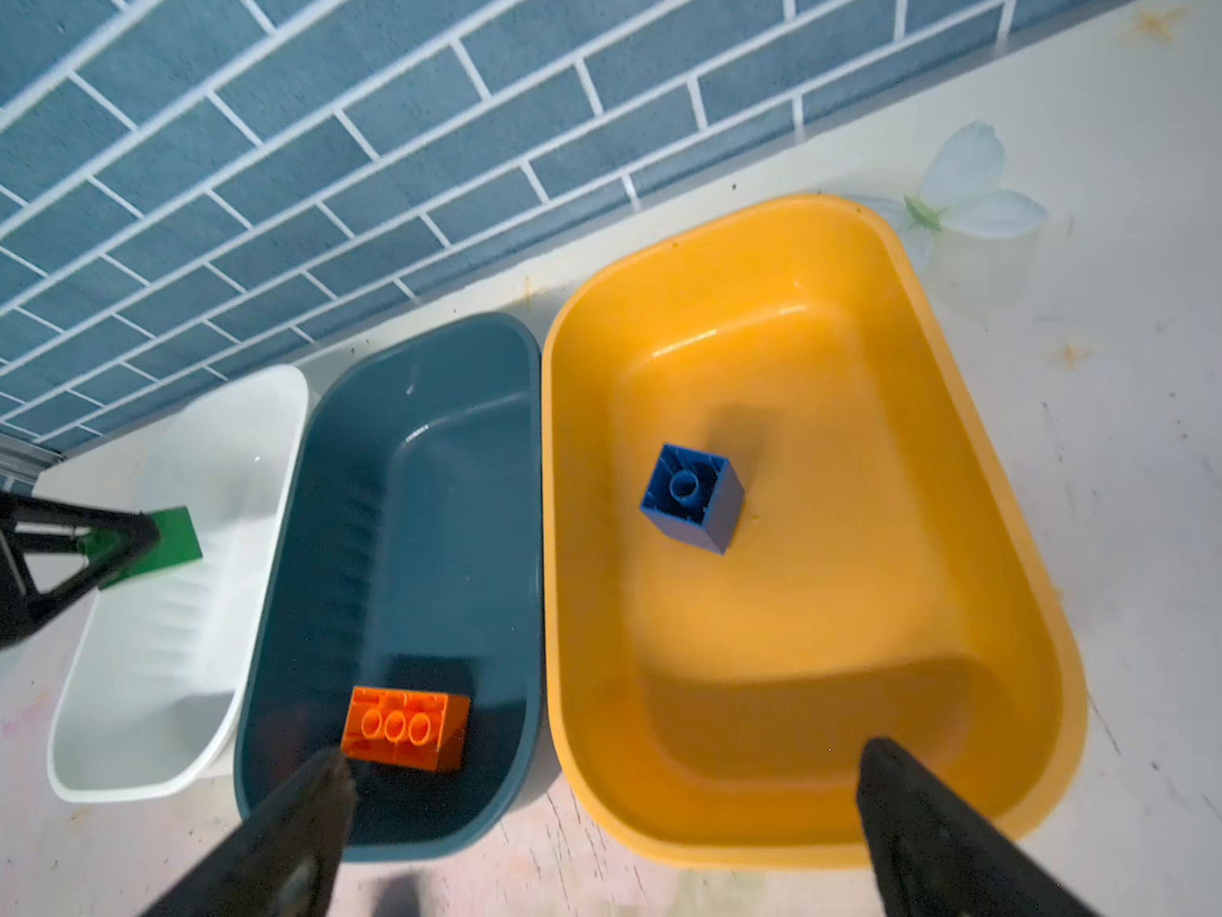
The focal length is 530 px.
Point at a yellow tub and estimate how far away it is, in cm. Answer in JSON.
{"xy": [755, 344], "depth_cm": 29.6}
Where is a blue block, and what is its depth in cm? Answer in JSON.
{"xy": [692, 498], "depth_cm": 23.5}
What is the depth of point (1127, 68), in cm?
27.8
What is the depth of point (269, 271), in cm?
45.3
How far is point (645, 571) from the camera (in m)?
0.270
